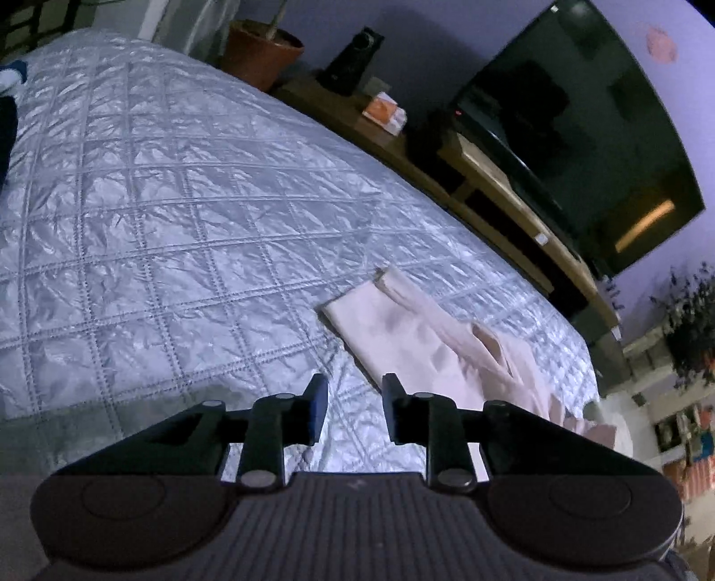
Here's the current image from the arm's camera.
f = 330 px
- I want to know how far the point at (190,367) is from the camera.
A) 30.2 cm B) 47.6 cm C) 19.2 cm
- C
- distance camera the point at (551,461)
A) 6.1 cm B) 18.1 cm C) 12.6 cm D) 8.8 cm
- A
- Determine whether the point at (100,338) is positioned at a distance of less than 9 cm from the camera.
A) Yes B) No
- B
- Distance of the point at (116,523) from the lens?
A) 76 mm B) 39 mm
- B
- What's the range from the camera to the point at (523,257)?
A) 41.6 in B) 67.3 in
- A
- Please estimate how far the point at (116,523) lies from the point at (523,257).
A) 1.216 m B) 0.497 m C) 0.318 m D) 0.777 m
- A
